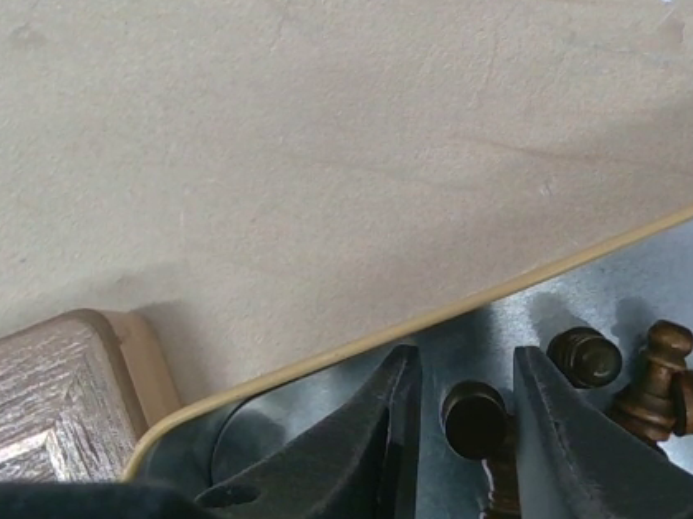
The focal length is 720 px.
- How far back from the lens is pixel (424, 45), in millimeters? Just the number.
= 195
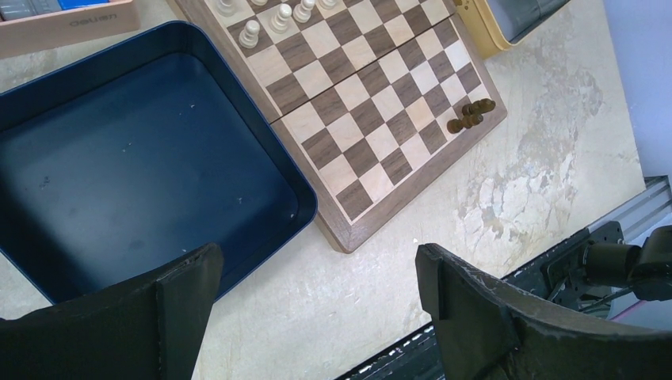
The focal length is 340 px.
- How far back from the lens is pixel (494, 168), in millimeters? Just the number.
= 456
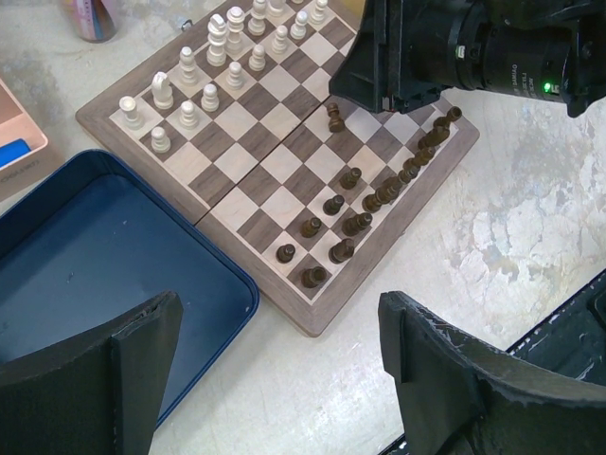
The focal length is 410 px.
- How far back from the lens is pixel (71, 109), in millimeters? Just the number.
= 376
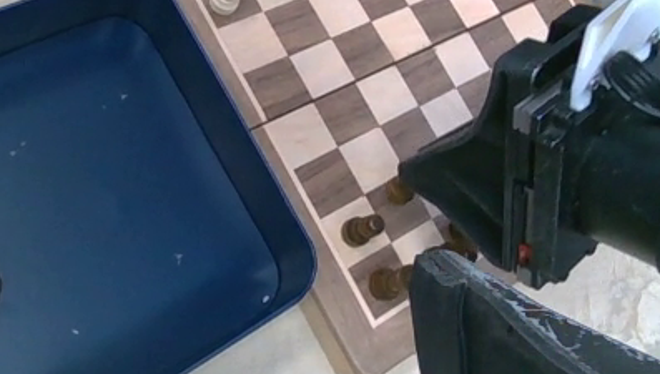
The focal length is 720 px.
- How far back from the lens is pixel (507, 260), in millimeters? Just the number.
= 311
